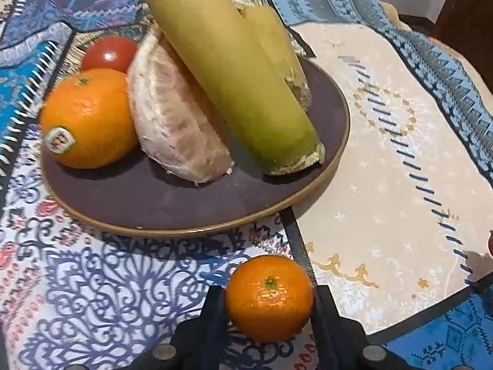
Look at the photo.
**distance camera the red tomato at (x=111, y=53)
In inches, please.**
Approximately 6.1in.

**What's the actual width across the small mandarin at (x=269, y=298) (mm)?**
About 32mm across.

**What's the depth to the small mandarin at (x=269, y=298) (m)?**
0.103m or so.

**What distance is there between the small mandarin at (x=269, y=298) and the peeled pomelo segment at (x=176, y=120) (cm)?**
Close to 8.5cm.

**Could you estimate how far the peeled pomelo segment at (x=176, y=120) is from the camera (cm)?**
Close to 12.6cm.

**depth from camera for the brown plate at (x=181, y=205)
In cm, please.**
About 13.8cm from the camera.

